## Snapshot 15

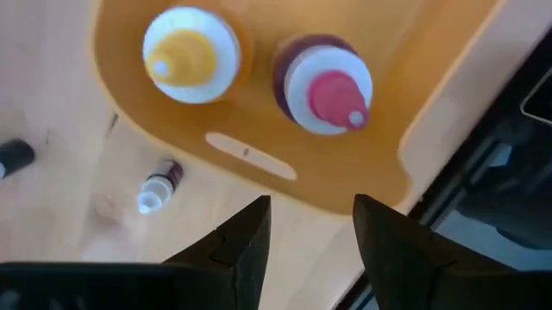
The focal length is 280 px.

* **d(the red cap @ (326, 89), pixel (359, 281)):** 225 millimeters
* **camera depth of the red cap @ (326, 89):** 95 millimeters
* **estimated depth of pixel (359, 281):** 261 millimeters
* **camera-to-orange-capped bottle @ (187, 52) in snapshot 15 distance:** 101 millimeters
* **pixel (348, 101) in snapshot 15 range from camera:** 92 millimeters
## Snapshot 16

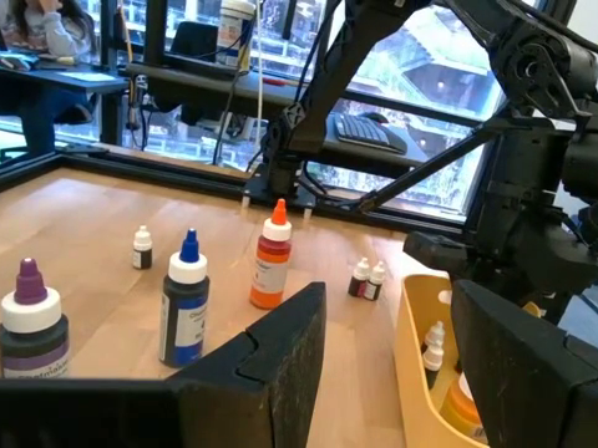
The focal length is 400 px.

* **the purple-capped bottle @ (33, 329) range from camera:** 245 millimeters
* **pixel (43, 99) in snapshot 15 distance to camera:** 176 millimeters
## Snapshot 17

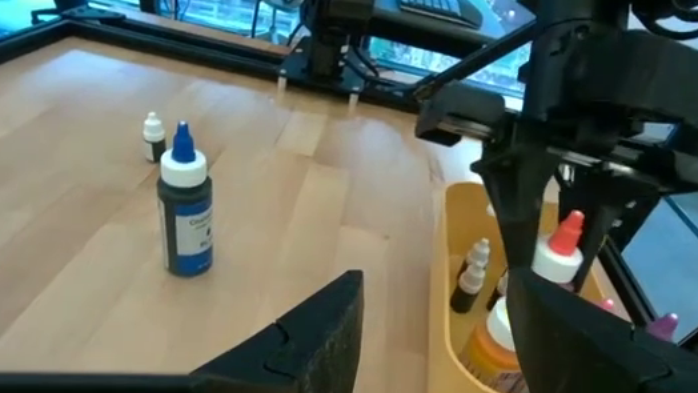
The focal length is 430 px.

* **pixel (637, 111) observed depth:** 200 millimeters
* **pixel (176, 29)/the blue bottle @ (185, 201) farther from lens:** pixel (176, 29)
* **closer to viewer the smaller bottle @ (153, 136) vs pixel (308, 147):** the smaller bottle @ (153, 136)
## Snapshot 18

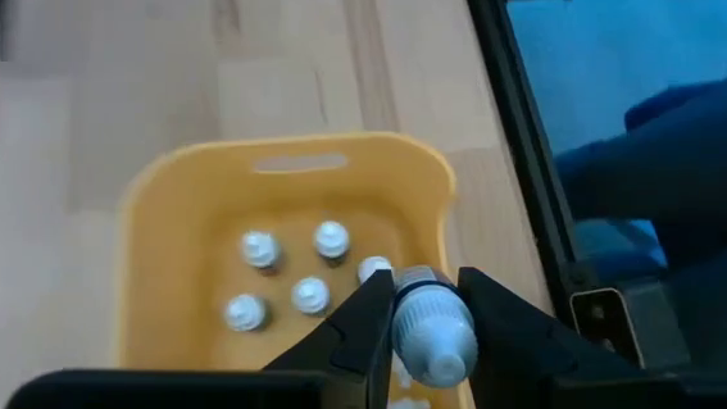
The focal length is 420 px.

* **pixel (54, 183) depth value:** 261 millimeters
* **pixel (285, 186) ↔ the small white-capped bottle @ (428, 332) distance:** 162 millimeters
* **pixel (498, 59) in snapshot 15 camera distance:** 194 millimeters
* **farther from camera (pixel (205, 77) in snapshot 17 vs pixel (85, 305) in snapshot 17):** pixel (205, 77) in snapshot 17
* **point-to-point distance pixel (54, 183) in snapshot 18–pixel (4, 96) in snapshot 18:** 73 millimeters
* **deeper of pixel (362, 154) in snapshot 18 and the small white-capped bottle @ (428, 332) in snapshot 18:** pixel (362, 154) in snapshot 18
